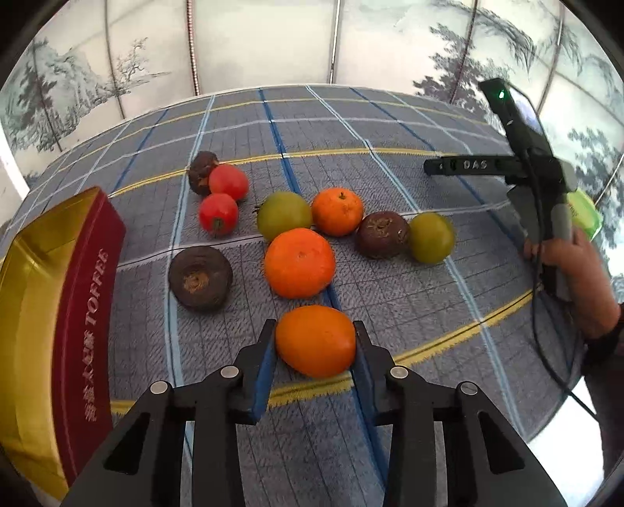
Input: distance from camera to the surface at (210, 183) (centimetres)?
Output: 16.9
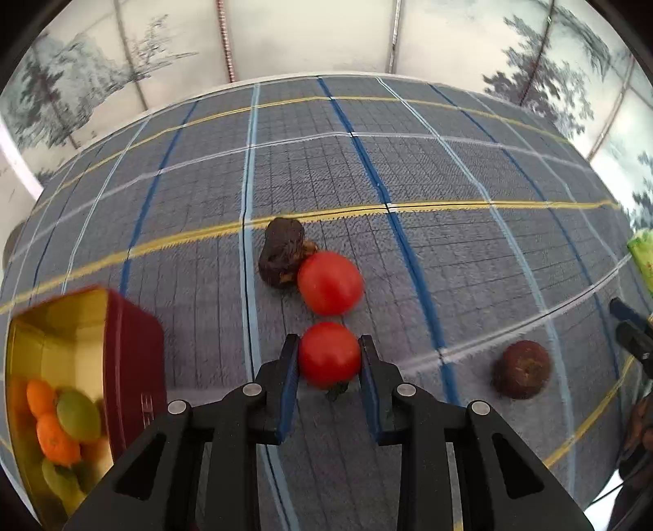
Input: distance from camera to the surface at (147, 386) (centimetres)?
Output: 9.7
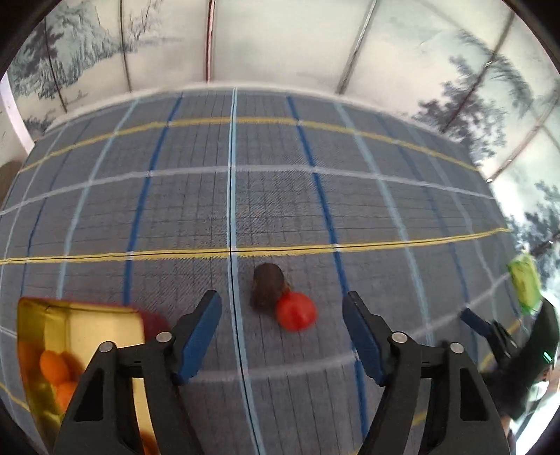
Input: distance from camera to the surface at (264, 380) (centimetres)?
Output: 14.9
